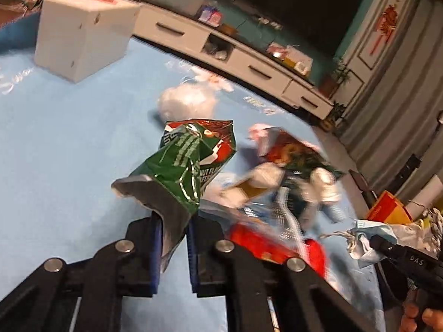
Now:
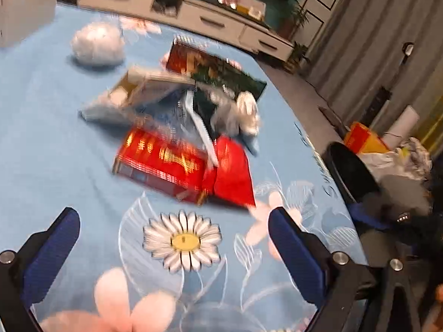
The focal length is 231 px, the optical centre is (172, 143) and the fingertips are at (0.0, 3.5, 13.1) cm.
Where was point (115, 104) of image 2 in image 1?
[230, 204]
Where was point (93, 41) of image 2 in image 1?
[189, 107]
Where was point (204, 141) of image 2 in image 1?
[298, 244]
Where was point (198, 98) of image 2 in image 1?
[292, 194]
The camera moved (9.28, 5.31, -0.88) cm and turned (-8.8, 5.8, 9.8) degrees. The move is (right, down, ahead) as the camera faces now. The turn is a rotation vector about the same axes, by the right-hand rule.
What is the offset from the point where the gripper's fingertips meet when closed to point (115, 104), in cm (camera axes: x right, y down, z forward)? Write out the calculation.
Same point in image 1: (230, 204)
Lens distortion: small
Without the rotation = (230, 204) rotated by (8.8, -5.8, -9.8) degrees = (211, 158)
Disparity in x = 211 - 115 = 96 px
Pixels from centre = 211 - 172 = 39 px
Depth = (focal length · move right - pixels from centre · move ahead) / disparity = (231 · 9.28 - 39 · (-0.88)) / 96 = (2143.68 - (-34.32)) / 96 = 2178 / 96 = 22.7 cm
Right of the camera ≈ -5.8 cm
Down from the camera ≈ -3.9 cm
From the fingertips = (right, down, depth) - fingertips = (-5.8, -3.9, 22.7) - (0.0, 3.5, 13.1) = (-5.8, -7.4, 9.6) cm
Between the fingers? no
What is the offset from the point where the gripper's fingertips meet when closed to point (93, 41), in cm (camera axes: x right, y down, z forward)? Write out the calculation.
Same point in image 1: (189, 107)
Lens distortion: too large to triangulate
Depth by eye ≈ 28.9 cm
Right of the camera ≈ -11.1 cm
Down from the camera ≈ -14.4 cm
From the fingertips = (right, down, depth) - fingertips = (-11.1, -14.4, 28.9) - (0.0, 3.5, 13.1) = (-11.1, -17.9, 15.8) cm
Between the fingers? no
